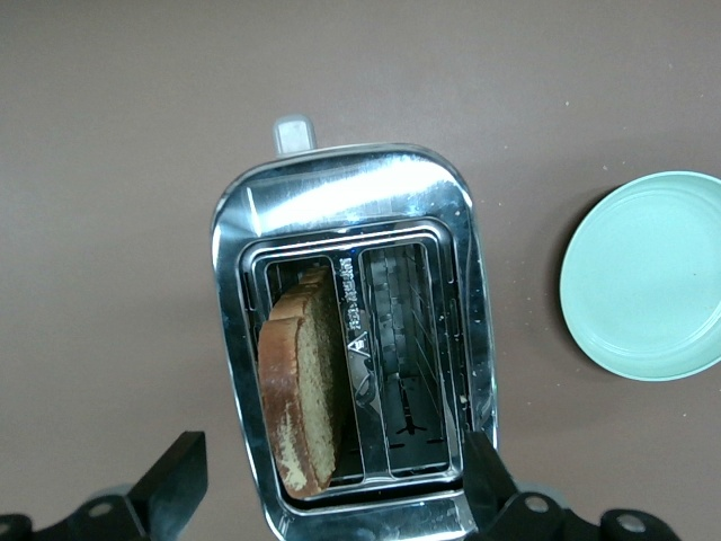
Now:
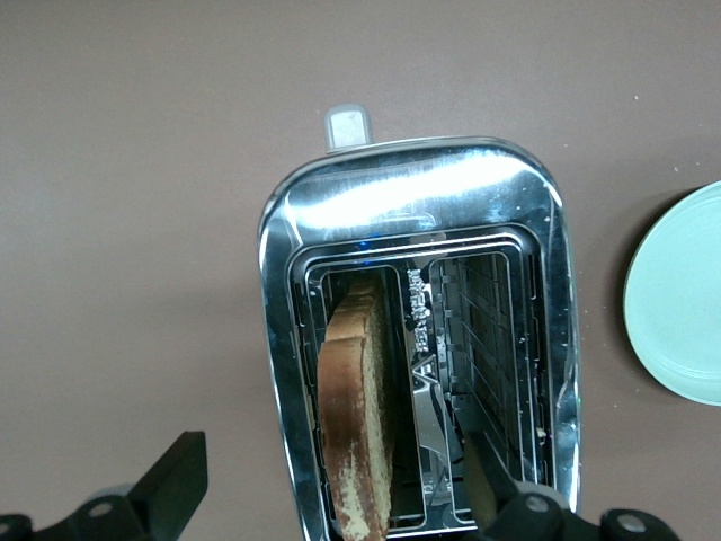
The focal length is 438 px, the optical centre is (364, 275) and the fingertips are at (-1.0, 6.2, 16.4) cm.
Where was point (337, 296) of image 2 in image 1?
[288, 285]
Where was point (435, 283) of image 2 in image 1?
[381, 273]
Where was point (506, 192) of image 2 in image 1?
[421, 190]
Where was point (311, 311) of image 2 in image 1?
[258, 296]
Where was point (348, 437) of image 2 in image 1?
[283, 398]
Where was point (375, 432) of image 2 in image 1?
[315, 399]
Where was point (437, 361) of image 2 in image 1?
[376, 340]
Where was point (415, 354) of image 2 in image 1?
[349, 332]
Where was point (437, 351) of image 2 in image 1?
[381, 333]
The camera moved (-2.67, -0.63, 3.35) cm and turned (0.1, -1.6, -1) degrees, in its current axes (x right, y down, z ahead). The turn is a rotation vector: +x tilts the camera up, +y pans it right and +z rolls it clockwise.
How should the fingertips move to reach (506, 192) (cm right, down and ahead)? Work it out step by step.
In image 1: (421, 190)
Lens distortion: small
Corrected for the turn = (421, 190) rotated by (-0.1, 1.6, 1) degrees = (435, 192)
Parallax in x = 435 - 506 = -71 px
Pixels from centre = 435 - 364 = 71 px
Depth = (focal length · move right - pixels from centre · move ahead) / parallax = (438 · (-2.67) - 71 · 3.35) / (-71) = (-1169.46 - 237.85) / (-71) = -1407.31 / (-71) = 19.8 cm
Right of the camera = (x - centre x) · depth / focal length = (506 - 364) · 19.8 / 438 = 6.4 cm
Down from the camera = (y - centre y) · depth / focal length = (192 - 275) · 19.8 / 438 = -3.8 cm
From the fingertips = (right, down, depth) - fingertips = (6.4, -3.8, 19.8) - (-1.0, 6.2, 16.4) = (7.4, -10.0, 3.4) cm
Would closing now pinch that exact spot? no
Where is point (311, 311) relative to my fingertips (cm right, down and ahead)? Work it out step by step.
In image 1: (258, 296)
Lens distortion: small
Corrected for the turn = (258, 296) rotated by (-0.1, 1.6, 1) degrees = (271, 295)
Parallax in x = 271 - 311 = -40 px
Pixels from centre = 271 - 364 = -93 px
Depth = (focal length · move right - pixels from centre · move ahead) / parallax = (438 · (-2.67) - (-93) · 3.35) / (-40) = (-1169.46 - (-311.55)) / (-40) = -857.91 / (-40) = 21.4 cm
Right of the camera = (x - centre x) · depth / focal length = (311 - 364) · 21.4 / 438 = -2.6 cm
Down from the camera = (y - centre y) · depth / focal length = (311 - 275) · 21.4 / 438 = 1.8 cm
From the fingertips = (right, down, depth) - fingertips = (-2.6, 1.8, 21.4) - (-1.0, 6.2, 16.4) = (-1.6, -4.4, 5.0) cm
Would closing now pinch that exact spot? no
